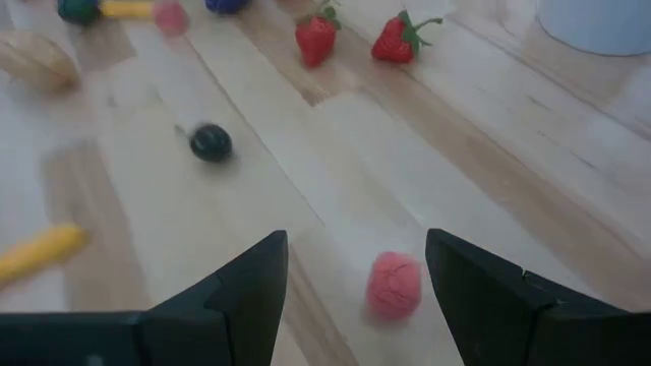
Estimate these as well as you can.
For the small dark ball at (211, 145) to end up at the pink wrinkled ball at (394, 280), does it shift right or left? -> right
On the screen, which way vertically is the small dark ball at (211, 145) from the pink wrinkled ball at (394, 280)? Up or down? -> up
